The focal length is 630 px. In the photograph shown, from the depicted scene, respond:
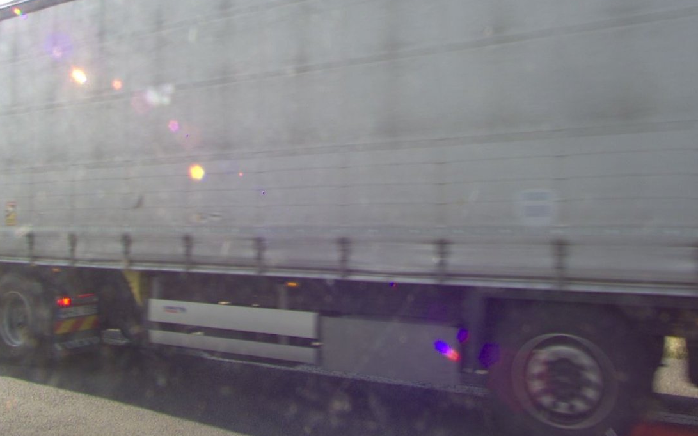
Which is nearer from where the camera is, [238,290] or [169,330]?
[238,290]

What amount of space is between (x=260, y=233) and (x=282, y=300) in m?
0.80

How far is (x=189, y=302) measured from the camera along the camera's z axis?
613 centimetres

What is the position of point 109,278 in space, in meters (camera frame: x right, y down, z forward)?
(-2.78, 0.67, 7.13)

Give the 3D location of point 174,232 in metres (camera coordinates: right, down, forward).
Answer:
(-1.59, 0.12, 5.62)

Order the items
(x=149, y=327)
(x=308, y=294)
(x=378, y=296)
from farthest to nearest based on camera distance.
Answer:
(x=149, y=327) → (x=308, y=294) → (x=378, y=296)

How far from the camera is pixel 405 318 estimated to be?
486cm

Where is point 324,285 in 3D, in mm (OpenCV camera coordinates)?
(-200, 507, 4915)

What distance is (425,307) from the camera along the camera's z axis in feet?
15.8

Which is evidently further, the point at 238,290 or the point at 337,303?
the point at 238,290

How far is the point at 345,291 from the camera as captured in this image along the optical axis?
518 cm

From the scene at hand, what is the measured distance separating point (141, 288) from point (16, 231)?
146cm

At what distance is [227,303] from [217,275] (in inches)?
18.9

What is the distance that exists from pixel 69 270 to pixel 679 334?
645 cm

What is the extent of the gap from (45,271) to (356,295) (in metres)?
5.28

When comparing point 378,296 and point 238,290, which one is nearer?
point 378,296

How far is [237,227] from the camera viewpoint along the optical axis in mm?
5273

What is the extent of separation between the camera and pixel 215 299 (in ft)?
19.8

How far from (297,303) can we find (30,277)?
4153mm

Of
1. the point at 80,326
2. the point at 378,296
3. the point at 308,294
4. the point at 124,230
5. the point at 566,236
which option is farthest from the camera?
the point at 80,326

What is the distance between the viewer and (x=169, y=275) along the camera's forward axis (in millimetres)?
6224

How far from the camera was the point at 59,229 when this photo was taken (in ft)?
20.9

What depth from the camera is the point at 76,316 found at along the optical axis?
20.4 feet
